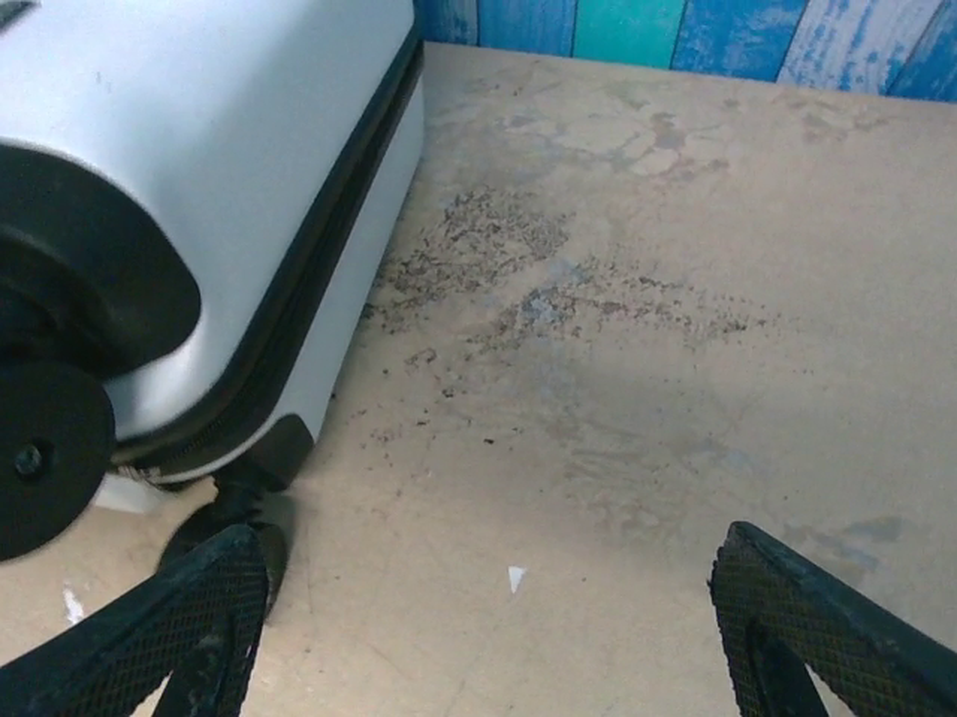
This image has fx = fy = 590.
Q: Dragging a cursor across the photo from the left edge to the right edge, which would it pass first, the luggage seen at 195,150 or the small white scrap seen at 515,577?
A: the luggage
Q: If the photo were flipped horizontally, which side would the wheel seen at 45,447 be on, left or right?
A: right
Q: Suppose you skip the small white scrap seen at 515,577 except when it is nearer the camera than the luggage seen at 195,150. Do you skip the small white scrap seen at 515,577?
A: yes
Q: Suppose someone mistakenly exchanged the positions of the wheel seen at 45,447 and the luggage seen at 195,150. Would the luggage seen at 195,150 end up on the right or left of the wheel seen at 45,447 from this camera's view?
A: left
